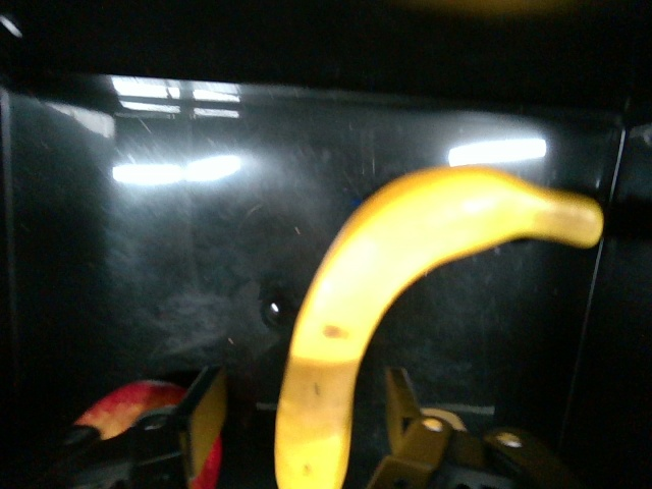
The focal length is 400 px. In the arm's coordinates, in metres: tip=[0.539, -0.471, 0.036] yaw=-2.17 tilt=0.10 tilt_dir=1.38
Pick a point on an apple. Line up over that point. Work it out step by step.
Apple: at (116, 412)
Going straight down, the gripper lands at: (304, 398)
Gap right in the image ~ -0.083 m
Gap up in the image ~ -0.008 m
Image right, in the arm's axes = (cos(yaw), sin(yaw)) = (cos(-2.17), sin(-2.17)) = (-0.564, -0.826)
Image up, in the arm's axes = (-sin(yaw), cos(yaw)) = (0.826, -0.564)
Move = gap right * image right + gap up * image up = -0.083 * (-0.564, -0.826) + (-0.008) * (0.826, -0.564) = (0.040, 0.073) m
Goal = tip + move = (0.539, -0.471) + (0.040, 0.073) = (0.579, -0.398) m
Distance to move = sqrt(0.040**2 + 0.073**2) = 0.083 m
Lined up already (within 0.02 m)? 0.083 >= 0.02, so no
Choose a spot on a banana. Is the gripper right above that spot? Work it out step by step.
Banana: at (435, 216)
Going straight down, the gripper lands at: (304, 398)
Gap right in the image ~ 0.050 m
Gap up in the image ~ 0.075 m
Image right, in the arm's axes = (cos(yaw), sin(yaw)) = (cos(-2.17), sin(-2.17)) = (-0.564, -0.826)
Image up, in the arm's axes = (-sin(yaw), cos(yaw)) = (0.826, -0.564)
Move = gap right * image right + gap up * image up = 0.050 * (-0.564, -0.826) + 0.075 * (0.826, -0.564) = (0.034, -0.084) m
Goal = tip + move = (0.539, -0.471) + (0.034, -0.084) = (0.573, -0.555) m
Distance to move = sqrt(0.034**2 + (-0.084)**2) = 0.091 m
Lined up (within 0.02 m)? 0.091 >= 0.02, so no
